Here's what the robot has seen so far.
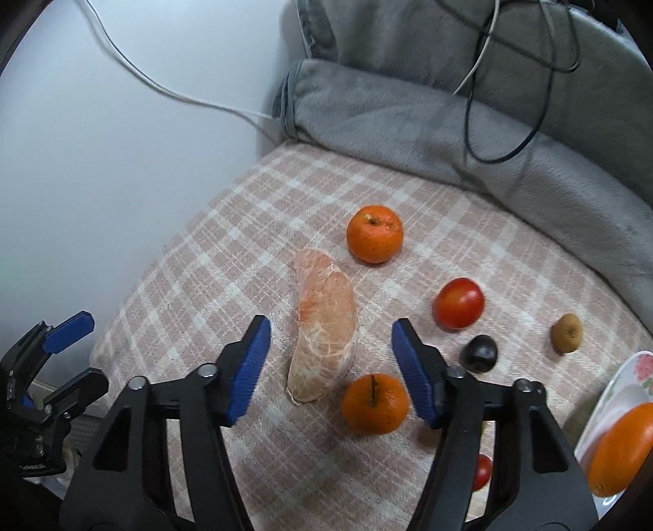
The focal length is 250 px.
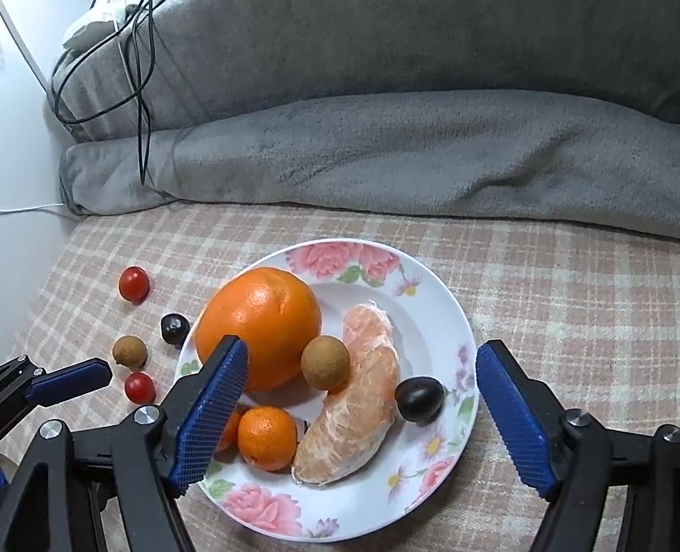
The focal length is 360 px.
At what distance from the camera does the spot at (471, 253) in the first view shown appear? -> Maybe 171 millimeters.
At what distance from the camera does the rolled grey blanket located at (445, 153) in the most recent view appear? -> About 234 millimeters from the camera.
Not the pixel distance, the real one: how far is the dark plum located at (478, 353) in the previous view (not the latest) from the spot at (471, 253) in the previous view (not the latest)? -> Looks like 81 millimeters.
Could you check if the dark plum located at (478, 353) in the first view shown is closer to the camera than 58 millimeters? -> no
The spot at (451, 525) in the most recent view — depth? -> About 147 millimeters.
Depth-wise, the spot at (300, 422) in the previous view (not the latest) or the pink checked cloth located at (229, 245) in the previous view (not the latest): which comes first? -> The spot at (300, 422) in the previous view (not the latest) is the nearer one.
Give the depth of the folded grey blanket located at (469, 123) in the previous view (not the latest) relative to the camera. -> Somewhere near 171 millimeters.
